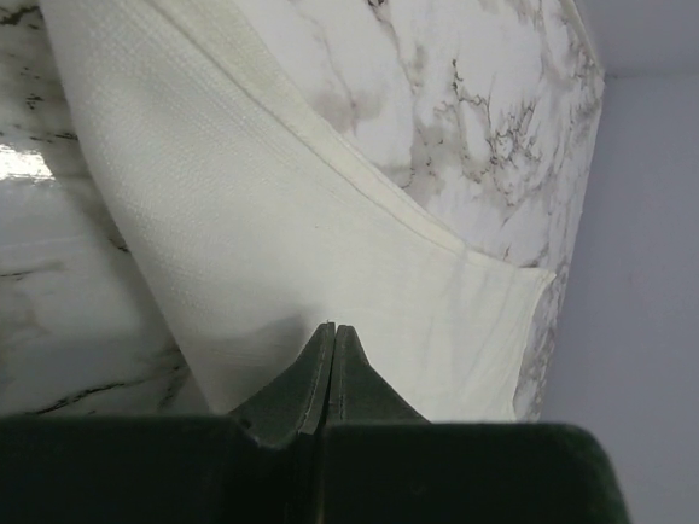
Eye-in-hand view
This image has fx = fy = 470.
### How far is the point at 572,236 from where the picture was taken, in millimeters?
589 mm or so.

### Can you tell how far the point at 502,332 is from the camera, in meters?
Maybe 0.365 m.

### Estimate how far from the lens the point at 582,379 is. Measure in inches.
About 26.0 in.

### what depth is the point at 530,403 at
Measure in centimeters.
Roughly 58.2 cm.

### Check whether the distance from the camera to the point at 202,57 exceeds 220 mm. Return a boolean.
false

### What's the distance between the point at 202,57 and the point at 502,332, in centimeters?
Around 32.0 cm.

